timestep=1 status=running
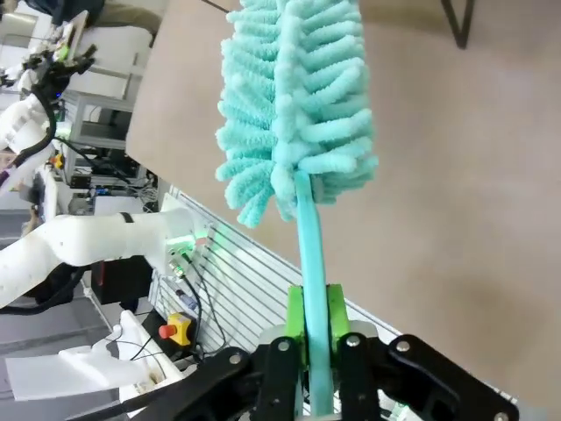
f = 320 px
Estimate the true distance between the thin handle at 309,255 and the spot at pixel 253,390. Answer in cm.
5.8
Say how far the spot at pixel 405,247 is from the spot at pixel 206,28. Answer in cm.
60.6
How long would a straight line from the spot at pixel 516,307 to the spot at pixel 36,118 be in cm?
98.2
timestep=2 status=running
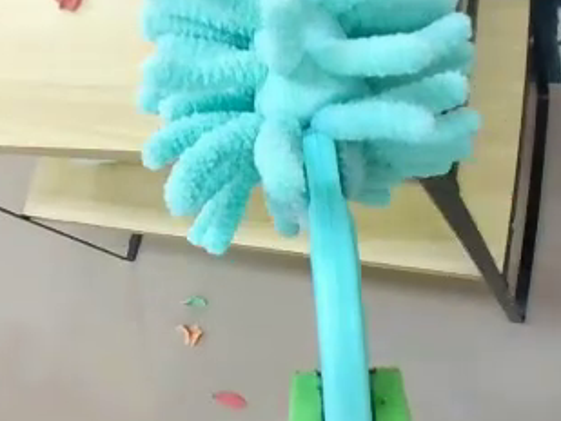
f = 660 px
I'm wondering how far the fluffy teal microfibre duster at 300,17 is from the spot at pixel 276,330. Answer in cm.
46.7
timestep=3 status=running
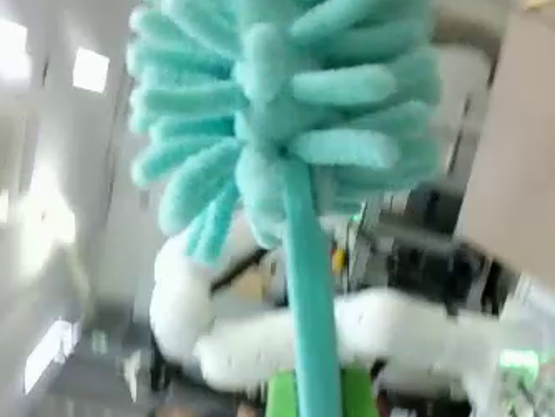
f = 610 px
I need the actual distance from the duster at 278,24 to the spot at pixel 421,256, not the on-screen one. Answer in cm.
255.8
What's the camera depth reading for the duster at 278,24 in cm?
13.6
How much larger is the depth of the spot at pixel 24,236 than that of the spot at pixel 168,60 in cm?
367.3
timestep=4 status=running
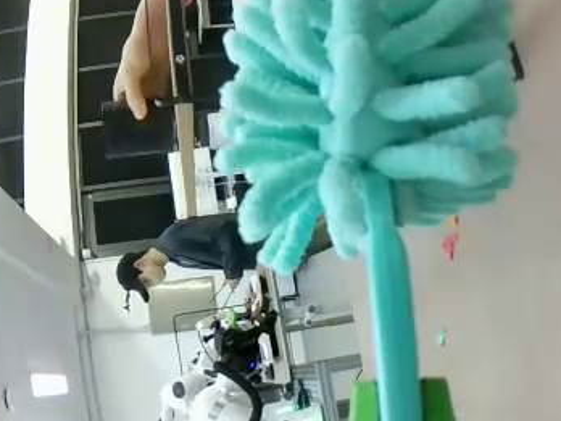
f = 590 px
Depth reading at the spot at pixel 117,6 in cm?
648.6
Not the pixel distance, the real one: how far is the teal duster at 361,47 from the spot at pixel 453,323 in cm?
70.9
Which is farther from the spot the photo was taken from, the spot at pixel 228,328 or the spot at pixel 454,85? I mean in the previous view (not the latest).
spot at pixel 454,85
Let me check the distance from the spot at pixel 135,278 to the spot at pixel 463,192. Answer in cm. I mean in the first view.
206.6
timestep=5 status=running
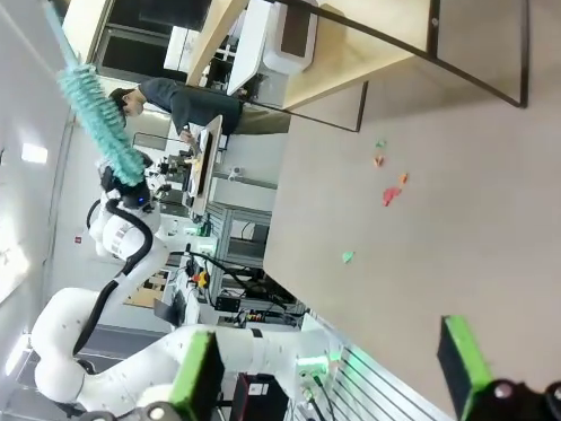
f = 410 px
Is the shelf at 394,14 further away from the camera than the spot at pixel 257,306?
nope
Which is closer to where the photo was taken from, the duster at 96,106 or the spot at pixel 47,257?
duster at 96,106
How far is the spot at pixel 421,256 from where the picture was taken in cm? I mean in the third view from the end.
260.2
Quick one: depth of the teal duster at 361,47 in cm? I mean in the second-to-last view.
13.7
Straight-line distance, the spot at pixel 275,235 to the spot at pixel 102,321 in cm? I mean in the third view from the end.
573.3
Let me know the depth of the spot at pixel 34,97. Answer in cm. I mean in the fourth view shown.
606.2
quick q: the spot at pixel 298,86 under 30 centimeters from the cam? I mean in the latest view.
nope
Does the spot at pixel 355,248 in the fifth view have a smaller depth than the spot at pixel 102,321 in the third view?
yep
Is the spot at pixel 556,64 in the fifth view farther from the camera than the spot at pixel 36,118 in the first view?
nope
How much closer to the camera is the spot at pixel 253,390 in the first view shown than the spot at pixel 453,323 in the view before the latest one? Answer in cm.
68.6
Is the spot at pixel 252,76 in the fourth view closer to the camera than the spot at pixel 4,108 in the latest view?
yep
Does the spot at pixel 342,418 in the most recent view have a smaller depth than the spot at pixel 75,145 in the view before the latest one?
yep
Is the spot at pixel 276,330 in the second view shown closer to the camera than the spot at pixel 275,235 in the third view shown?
nope
